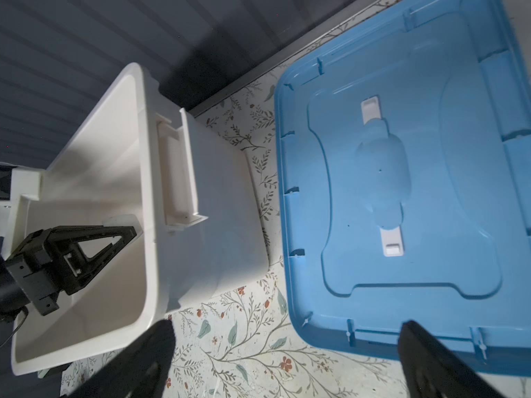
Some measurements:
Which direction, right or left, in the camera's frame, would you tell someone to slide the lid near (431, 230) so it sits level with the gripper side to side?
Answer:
left
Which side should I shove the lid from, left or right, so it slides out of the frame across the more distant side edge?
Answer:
right
